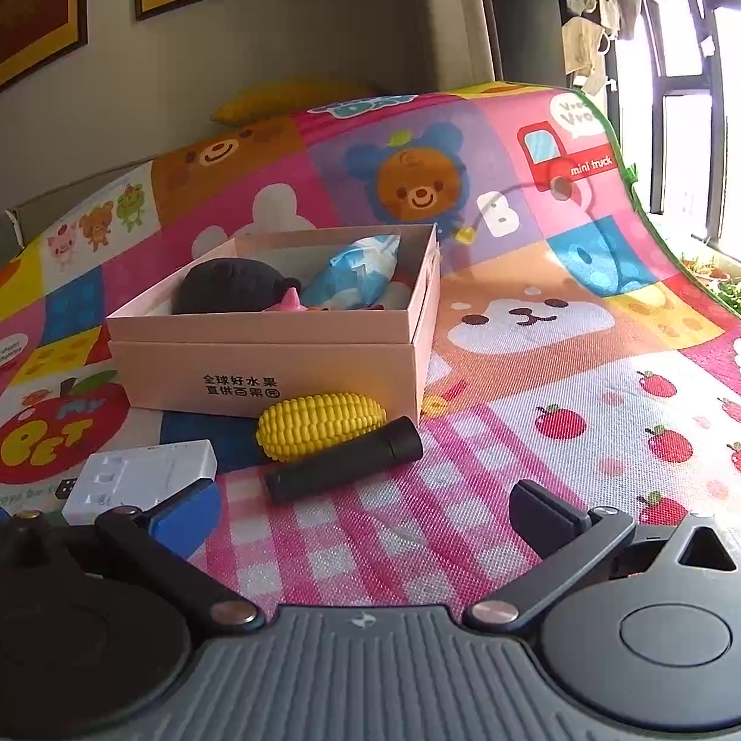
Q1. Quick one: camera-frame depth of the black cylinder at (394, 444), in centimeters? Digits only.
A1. 20.4

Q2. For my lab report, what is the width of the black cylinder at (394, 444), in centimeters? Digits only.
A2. 1.8

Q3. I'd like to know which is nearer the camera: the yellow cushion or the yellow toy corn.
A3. yellow toy corn

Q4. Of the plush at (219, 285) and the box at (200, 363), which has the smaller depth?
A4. box

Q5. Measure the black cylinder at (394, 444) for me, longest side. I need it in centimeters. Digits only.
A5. 7.4

